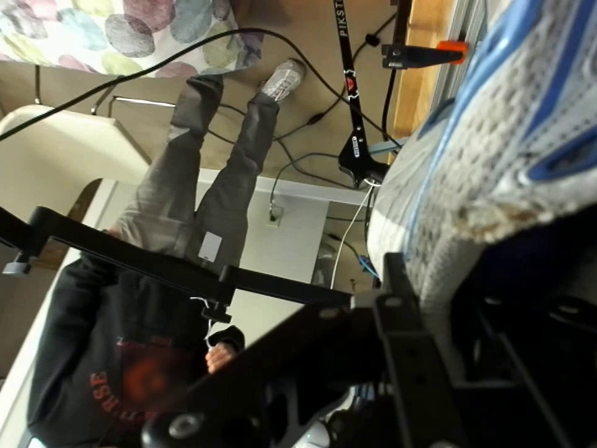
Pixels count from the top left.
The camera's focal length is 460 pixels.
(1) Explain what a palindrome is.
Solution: A palindrome is a word or phrase that reads the same forwards and backwards.
(2) When you look at this photo, can you tell me which of the two, the shoe at x=494, y=137 or the point at x=319, y=238, is positioned farther away from the camera that took it? Format: JSON
Solution: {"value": "point at x=319, y=238"}
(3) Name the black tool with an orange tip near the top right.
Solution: A clamp
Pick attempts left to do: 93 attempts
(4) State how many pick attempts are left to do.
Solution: There are 93 pick attempts left to do.
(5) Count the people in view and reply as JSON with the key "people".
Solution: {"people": 1}
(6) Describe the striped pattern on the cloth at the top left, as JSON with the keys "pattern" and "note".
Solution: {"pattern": "multicoloured dots", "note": "The cloth has round dots, not stripes."}
(7) How far from the camera would you say the person at x=138, y=324 is (feet)? Format: JSON
Solution: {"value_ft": 4.3}
